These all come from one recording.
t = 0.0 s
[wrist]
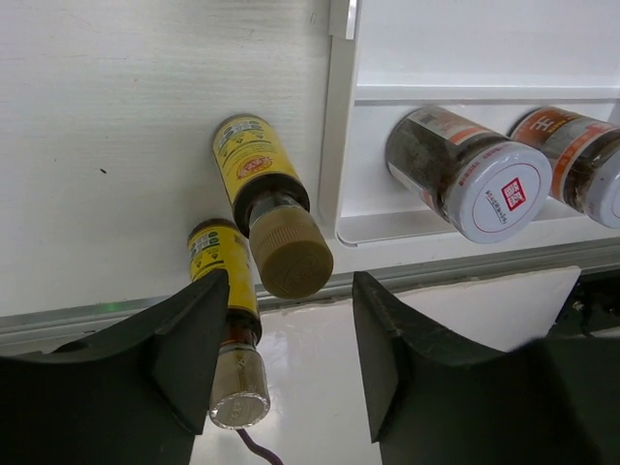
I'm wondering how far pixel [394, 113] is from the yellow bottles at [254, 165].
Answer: 14 cm.
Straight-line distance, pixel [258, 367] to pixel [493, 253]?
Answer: 30 cm.
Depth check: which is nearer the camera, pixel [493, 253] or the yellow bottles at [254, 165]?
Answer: The yellow bottles at [254, 165].
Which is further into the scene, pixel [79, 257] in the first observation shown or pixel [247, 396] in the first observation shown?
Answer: Pixel [79, 257] in the first observation shown.
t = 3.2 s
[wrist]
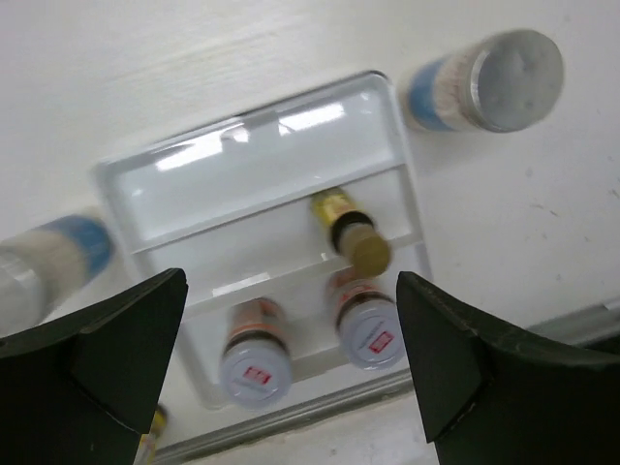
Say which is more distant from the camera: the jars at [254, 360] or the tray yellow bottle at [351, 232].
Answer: The jars.
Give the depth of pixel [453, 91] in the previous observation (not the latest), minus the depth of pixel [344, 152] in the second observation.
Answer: -9 cm.
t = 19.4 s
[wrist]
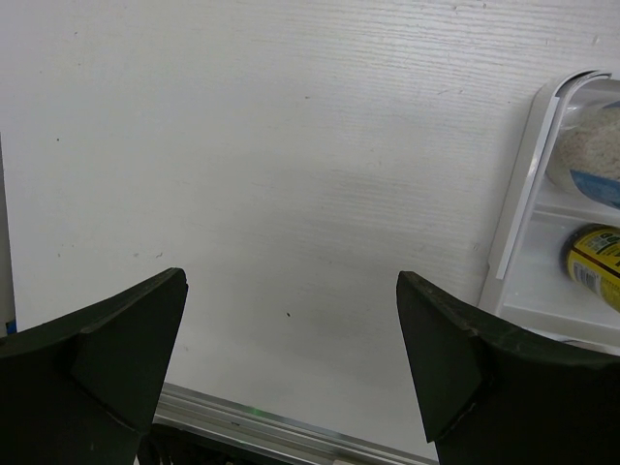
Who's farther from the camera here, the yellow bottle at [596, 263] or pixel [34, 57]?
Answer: Pixel [34, 57].
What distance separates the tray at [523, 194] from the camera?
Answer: 24 cm.
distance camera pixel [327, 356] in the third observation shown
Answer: 34 cm.
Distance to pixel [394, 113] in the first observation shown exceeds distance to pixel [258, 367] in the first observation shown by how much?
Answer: 9 cm.
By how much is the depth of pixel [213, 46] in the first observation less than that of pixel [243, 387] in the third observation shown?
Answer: 15 cm.
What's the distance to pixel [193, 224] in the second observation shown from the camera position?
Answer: 37 cm.
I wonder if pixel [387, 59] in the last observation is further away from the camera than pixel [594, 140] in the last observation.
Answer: Yes.
